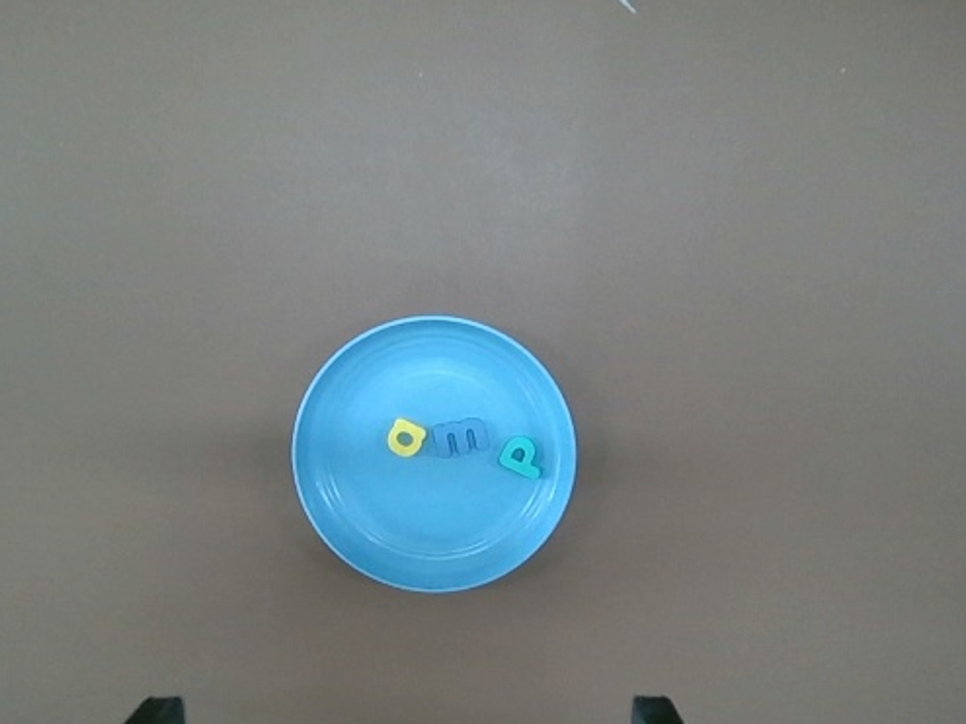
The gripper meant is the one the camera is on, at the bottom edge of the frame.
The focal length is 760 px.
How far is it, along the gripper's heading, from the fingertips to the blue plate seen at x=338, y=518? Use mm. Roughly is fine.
about 378 mm
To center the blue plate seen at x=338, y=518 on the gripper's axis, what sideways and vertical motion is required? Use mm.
left by 77 mm, down by 36 mm
